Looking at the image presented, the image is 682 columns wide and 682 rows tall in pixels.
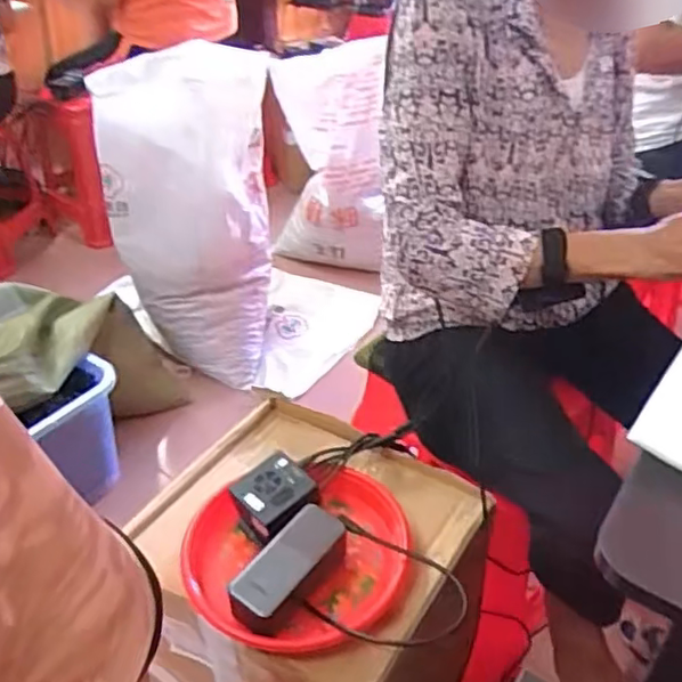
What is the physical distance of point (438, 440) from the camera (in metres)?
0.885

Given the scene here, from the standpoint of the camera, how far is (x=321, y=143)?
181.7cm

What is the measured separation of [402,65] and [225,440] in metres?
0.501

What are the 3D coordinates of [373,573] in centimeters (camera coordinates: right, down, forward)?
(3.4, 24.4, 73.7)

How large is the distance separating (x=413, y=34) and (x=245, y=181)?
86.5 centimetres

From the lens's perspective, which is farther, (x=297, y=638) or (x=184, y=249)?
(x=184, y=249)

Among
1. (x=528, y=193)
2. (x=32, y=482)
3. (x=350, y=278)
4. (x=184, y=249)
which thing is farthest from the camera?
(x=350, y=278)

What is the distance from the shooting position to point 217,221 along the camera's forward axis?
4.728 feet

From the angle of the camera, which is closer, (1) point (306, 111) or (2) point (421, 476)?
(2) point (421, 476)

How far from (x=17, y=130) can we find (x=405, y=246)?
1.670 metres

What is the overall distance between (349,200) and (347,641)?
1.369m

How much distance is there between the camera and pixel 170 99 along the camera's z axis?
4.324 ft

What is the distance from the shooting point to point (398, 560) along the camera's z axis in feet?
2.425

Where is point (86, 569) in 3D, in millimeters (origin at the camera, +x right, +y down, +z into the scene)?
(-105, 94, 288)

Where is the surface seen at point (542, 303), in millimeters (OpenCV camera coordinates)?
(220, -40, 766)

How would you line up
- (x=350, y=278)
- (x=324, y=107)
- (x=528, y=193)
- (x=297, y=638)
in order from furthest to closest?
(x=350, y=278), (x=324, y=107), (x=528, y=193), (x=297, y=638)

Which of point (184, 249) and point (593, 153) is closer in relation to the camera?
point (593, 153)

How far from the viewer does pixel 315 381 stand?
5.539 feet

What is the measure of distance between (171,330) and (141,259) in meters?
0.189

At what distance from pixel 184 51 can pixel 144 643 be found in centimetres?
127.3

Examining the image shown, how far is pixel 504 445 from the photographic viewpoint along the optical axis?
828mm

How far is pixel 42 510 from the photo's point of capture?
267 mm

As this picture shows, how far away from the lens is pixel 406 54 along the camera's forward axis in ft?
2.373
